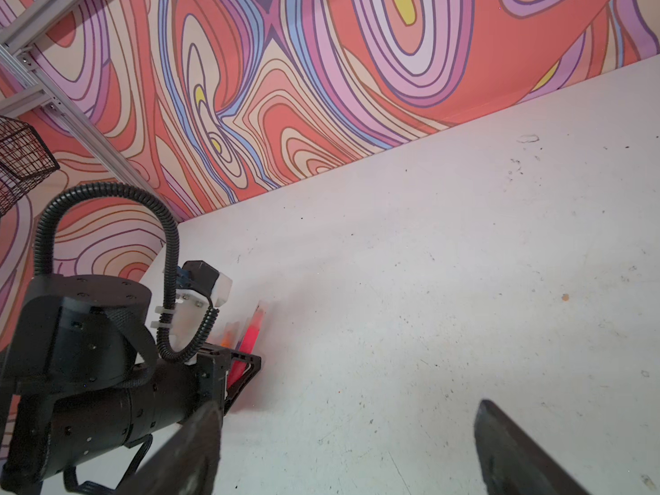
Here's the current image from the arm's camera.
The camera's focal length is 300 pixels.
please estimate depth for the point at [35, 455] 20.0 cm
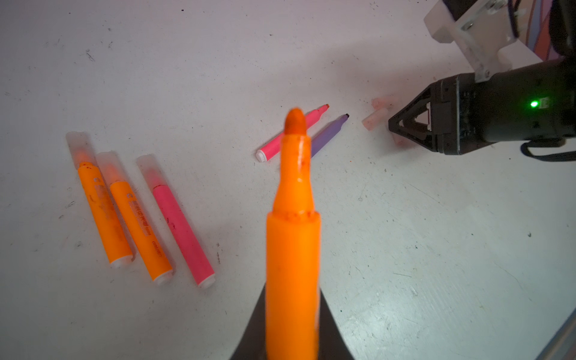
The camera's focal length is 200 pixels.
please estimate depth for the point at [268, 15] 34.3 cm
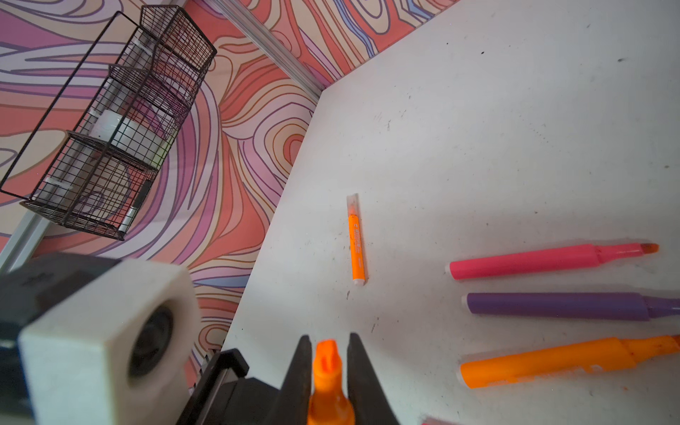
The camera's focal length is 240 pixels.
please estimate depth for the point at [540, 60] 24.8 cm
